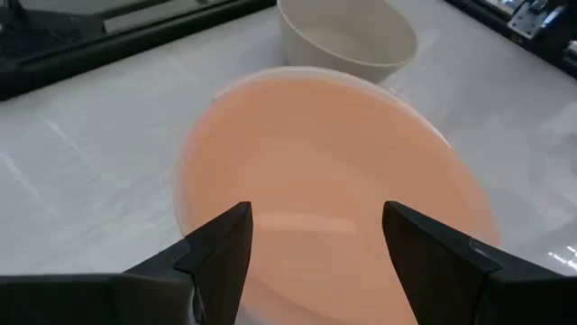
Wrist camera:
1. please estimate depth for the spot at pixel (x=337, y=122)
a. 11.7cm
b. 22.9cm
b
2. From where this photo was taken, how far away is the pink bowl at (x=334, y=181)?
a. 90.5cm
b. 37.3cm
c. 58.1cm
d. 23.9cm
d
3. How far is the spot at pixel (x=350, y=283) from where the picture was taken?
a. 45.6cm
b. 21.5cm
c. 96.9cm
b
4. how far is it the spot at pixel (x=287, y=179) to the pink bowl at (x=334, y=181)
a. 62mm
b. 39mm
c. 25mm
b
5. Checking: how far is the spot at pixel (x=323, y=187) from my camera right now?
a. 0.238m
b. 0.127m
a
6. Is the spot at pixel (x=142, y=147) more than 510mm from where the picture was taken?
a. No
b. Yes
a
